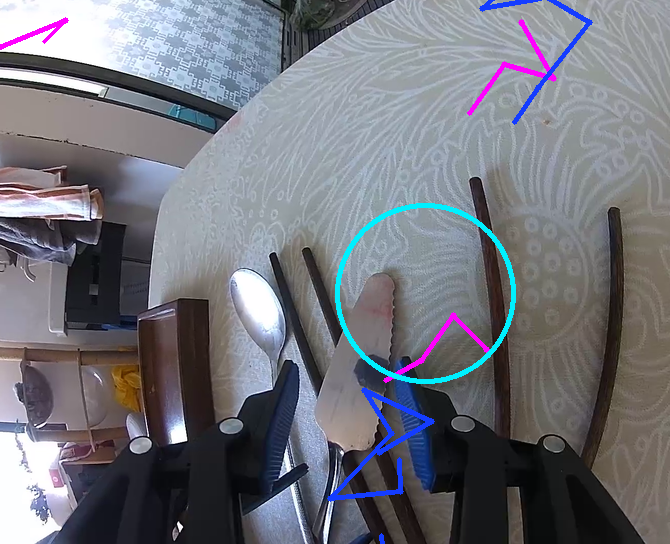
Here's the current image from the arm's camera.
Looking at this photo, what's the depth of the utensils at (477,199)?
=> 10.6 cm.
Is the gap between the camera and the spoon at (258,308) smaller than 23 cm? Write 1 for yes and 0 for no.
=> 1
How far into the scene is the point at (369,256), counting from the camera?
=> 14.7 cm.
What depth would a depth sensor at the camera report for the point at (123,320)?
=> 89.1 cm.
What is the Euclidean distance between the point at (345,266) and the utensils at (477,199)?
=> 7.4 cm.
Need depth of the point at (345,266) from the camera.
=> 15.7 cm.
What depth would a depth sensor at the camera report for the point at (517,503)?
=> 8.2 cm.
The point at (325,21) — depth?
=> 117.1 cm.
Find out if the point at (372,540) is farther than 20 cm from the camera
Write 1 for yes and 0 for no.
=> 0
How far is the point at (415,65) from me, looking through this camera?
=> 13.9 cm.
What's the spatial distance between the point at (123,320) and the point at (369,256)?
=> 106.8 cm.
